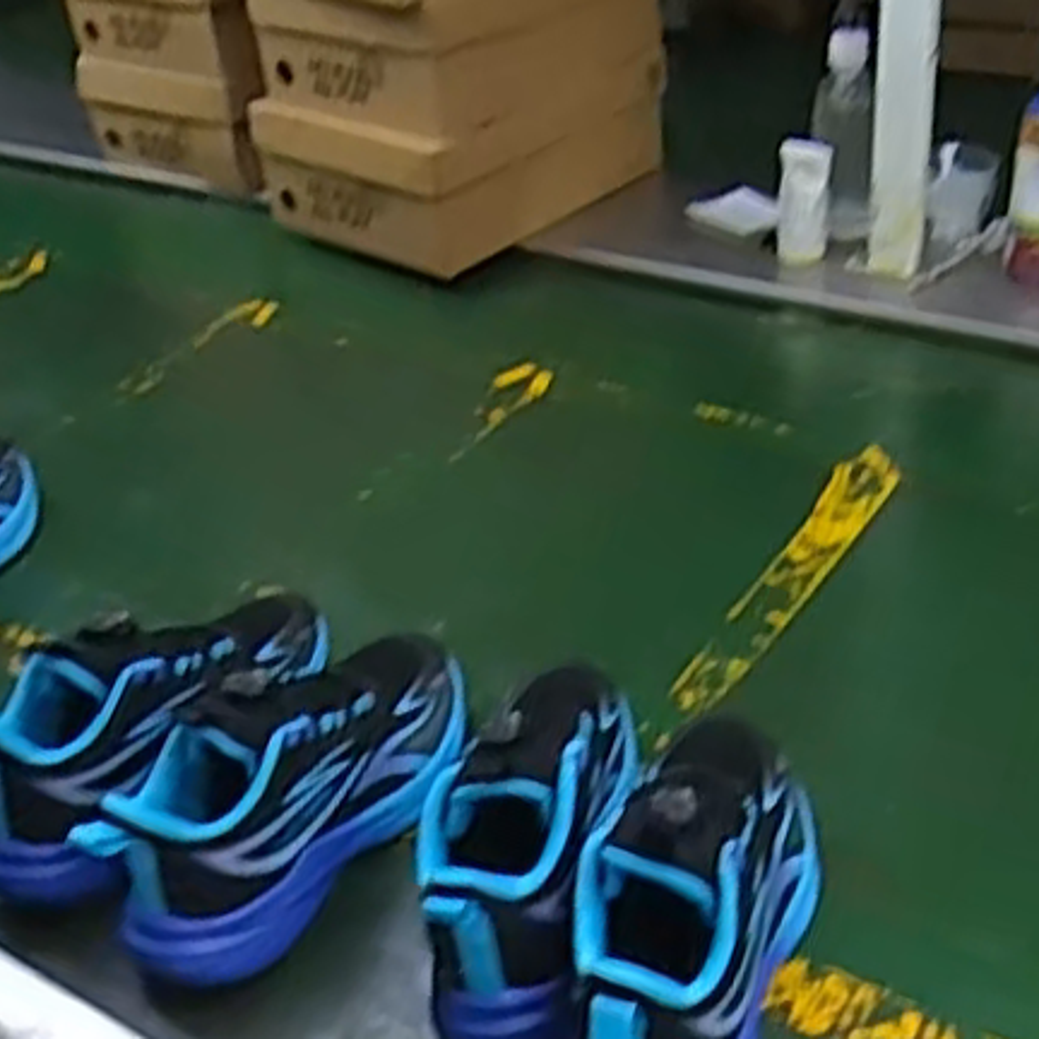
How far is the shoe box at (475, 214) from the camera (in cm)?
134.9
